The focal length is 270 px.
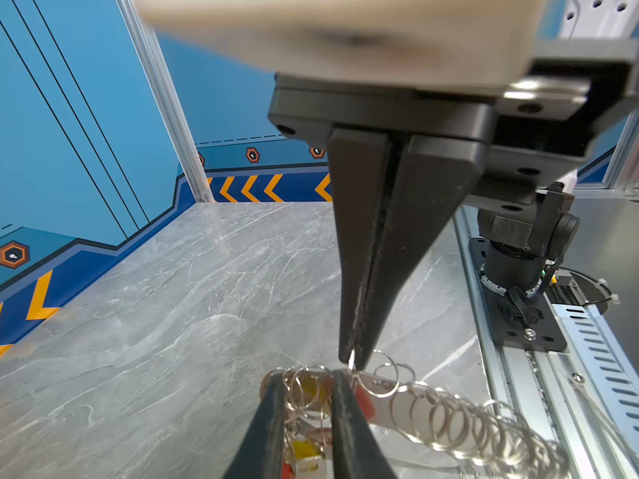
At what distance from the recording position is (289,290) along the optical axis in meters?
0.45

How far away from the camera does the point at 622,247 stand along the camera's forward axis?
0.42 metres

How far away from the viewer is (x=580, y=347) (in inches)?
12.37

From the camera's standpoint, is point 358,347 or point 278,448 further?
point 358,347

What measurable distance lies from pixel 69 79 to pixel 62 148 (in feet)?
0.45

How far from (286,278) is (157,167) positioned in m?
0.54

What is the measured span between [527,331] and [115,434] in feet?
1.60

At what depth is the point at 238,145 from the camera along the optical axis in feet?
2.49

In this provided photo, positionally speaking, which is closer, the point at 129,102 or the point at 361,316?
the point at 361,316

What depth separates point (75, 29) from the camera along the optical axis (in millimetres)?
530

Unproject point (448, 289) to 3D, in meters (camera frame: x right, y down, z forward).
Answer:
(0.189, 0.069, 0.405)

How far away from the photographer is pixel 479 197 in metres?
0.12

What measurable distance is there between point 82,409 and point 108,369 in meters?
0.05

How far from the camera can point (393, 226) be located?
0.08 metres

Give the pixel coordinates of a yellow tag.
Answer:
(304,450)

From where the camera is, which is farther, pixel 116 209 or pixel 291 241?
pixel 116 209

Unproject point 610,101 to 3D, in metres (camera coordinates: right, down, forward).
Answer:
(0.072, -0.032, 0.068)

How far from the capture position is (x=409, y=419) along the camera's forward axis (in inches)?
4.35
